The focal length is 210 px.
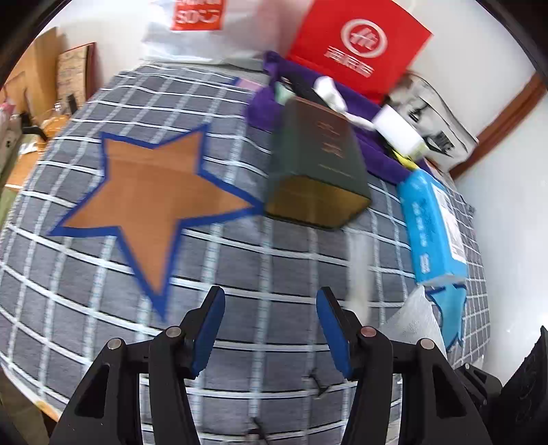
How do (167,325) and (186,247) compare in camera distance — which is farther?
(186,247)

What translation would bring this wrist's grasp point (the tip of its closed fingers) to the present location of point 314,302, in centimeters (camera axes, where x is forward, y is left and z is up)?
(3.6, -3.7, -1.8)

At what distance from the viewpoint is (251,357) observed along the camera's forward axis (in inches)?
5.28

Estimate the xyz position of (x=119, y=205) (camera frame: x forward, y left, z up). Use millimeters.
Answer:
(141, 126, 27)

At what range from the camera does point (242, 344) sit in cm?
13.6

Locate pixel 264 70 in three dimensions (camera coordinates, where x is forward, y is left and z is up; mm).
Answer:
(299, 12, 310)

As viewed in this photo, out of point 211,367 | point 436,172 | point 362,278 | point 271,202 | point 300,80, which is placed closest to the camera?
point 211,367

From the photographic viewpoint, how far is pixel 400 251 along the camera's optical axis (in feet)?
0.76

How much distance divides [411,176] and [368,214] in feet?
0.36

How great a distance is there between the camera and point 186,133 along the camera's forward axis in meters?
0.19

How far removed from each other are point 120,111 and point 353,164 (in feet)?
0.89

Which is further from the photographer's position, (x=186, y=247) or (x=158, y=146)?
(x=158, y=146)

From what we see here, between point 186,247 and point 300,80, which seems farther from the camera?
point 300,80

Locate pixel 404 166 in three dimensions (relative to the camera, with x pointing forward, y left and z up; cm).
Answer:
(27.9, -21.8, 11.7)

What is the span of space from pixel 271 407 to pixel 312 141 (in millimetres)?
210

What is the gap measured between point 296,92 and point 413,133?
0.644ft

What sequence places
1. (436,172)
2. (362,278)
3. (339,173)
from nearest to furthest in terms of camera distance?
(339,173) → (362,278) → (436,172)

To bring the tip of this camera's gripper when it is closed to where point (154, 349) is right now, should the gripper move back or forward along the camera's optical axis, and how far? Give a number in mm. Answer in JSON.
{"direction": "back", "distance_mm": 70}

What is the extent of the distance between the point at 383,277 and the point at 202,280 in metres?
0.18

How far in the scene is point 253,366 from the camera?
0.13 m

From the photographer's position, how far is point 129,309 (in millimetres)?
118

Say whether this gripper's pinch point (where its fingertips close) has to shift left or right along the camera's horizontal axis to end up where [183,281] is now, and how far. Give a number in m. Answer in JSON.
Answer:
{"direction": "left", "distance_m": 0.062}

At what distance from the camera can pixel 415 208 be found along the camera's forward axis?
240mm

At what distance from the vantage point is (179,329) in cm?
7.4

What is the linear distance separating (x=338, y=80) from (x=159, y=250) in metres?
0.44

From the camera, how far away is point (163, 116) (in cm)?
19.2

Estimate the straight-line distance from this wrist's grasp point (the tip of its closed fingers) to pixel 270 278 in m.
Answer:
0.03
